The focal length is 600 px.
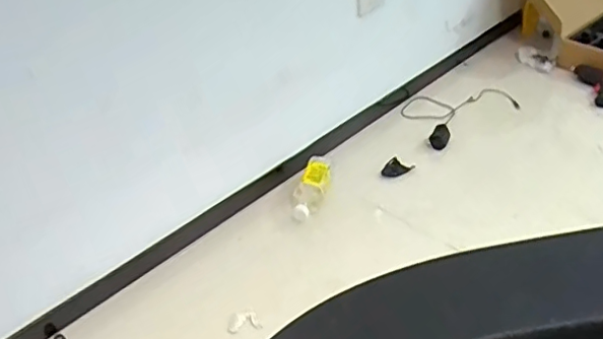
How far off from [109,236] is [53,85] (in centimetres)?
41.6

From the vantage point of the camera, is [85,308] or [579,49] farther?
[579,49]

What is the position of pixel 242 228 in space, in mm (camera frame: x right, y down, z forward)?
(-122, 122, 1226)

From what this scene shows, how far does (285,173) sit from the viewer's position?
4.350 feet

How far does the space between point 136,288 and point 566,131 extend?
1.064 meters

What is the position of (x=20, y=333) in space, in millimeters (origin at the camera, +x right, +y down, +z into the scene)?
(-460, 269, 982)

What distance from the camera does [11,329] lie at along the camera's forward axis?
0.969 meters

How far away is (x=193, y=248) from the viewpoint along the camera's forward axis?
46.84 inches

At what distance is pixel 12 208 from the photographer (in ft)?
2.825

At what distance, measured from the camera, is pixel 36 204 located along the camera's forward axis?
2.910ft

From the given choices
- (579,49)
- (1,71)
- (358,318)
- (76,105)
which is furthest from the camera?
(579,49)

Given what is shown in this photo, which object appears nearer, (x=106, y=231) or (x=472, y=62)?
(x=106, y=231)

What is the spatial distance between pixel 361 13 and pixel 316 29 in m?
0.158

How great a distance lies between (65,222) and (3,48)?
1.546 ft

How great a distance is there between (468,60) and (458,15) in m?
0.167

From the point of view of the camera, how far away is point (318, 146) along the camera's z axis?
1.372m

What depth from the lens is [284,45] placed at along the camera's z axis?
1.168 meters

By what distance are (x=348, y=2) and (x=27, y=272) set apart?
32.30 inches

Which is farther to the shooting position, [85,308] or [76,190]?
[85,308]

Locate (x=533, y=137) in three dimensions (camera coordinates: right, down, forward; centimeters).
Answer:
(56.6, -7.8, 146.2)

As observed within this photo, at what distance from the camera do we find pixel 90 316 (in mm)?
1071

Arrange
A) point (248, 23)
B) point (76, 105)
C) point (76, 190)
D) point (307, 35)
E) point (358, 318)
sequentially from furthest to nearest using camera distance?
point (307, 35) > point (248, 23) > point (76, 190) > point (76, 105) > point (358, 318)

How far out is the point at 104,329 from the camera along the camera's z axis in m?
1.069
